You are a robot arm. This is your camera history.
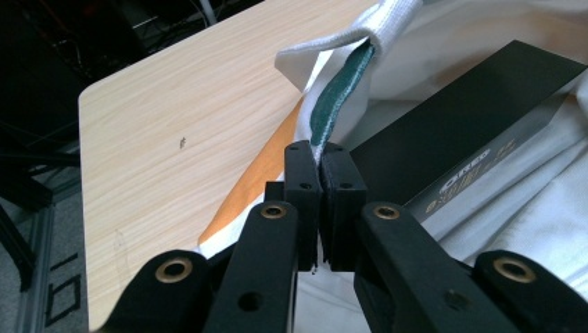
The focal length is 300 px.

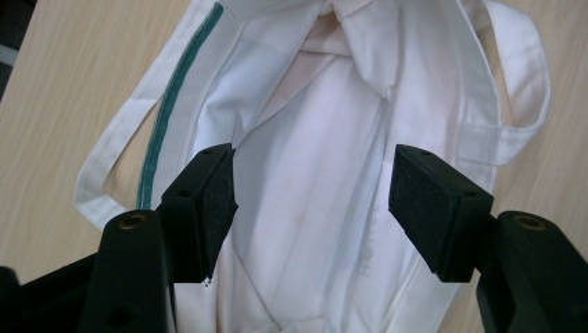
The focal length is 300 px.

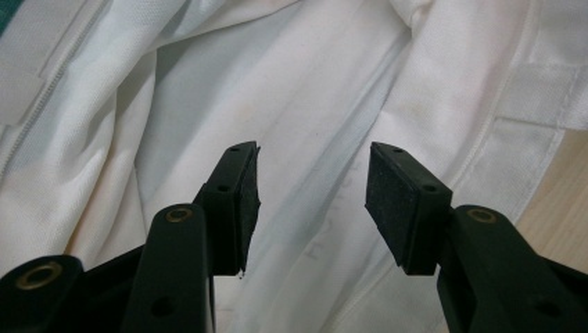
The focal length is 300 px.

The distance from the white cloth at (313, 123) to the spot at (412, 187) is 105 mm.
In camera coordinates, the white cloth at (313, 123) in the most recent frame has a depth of 178 mm.
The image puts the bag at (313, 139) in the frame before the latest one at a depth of 262 mm.
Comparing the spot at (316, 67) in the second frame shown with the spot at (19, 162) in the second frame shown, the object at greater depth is the spot at (19, 162) in the second frame shown.
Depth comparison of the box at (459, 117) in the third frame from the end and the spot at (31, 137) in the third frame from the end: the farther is the spot at (31, 137) in the third frame from the end.
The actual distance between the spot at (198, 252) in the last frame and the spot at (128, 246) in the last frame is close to 135 mm.
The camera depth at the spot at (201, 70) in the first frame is 390 mm.
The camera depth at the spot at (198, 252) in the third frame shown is 61 mm.
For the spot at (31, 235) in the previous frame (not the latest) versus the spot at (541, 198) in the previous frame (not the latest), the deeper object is the spot at (31, 235) in the previous frame (not the latest).
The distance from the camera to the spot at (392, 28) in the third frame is 179 mm.
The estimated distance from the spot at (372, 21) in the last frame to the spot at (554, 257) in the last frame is 163 mm.
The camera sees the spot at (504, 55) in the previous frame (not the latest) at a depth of 205 mm.
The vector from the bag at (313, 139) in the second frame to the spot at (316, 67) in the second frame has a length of 64 mm.
